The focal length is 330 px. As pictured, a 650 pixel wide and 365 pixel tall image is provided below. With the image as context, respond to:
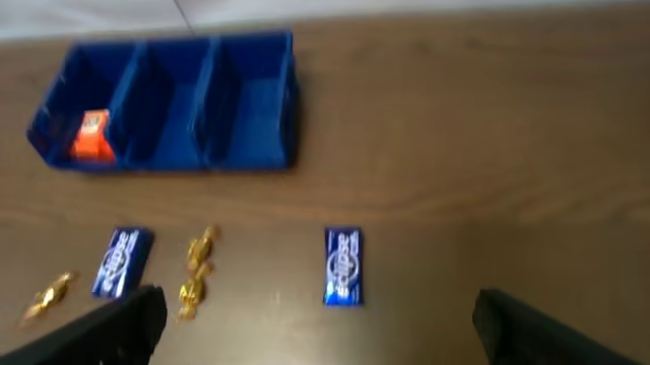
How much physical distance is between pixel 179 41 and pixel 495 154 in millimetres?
411

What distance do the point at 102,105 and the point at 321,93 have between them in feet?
1.020

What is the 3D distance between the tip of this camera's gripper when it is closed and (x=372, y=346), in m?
0.250

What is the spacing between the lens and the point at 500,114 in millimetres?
412

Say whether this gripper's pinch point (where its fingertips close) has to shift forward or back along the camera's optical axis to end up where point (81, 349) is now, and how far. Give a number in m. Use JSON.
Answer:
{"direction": "back", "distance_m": 0.036}

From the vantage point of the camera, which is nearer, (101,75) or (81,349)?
(81,349)

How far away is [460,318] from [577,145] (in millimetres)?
249

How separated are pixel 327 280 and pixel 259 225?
10.5 centimetres

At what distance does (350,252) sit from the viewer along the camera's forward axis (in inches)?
13.10

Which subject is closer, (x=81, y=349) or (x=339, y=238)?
(x=81, y=349)

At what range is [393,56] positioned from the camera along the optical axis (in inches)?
18.53

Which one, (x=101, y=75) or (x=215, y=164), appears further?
(x=101, y=75)

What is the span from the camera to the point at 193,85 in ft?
1.558

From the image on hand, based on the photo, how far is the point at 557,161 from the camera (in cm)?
37.7

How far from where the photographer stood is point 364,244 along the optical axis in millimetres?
356

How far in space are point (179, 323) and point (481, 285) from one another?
30.7 centimetres

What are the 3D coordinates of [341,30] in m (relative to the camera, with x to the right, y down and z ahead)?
(0.028, -0.236, 0.504)

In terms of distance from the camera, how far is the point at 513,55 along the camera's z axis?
17.79 inches

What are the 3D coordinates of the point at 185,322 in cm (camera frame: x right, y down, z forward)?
(-14.1, 14.0, 33.8)

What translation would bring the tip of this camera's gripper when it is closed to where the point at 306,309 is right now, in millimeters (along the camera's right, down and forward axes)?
(-17, 94, 233)

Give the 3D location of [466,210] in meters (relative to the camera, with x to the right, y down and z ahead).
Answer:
(0.156, 0.027, 0.362)

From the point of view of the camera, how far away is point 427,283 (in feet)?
1.092

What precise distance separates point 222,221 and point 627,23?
601mm

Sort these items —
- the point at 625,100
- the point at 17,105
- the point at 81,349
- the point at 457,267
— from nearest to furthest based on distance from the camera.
the point at 81,349 → the point at 457,267 → the point at 625,100 → the point at 17,105

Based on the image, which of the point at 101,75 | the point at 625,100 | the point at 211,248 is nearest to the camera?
the point at 211,248

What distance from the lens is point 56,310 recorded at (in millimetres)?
357

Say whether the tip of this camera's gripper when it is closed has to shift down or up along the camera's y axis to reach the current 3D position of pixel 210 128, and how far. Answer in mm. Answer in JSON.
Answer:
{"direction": "up", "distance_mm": 96}
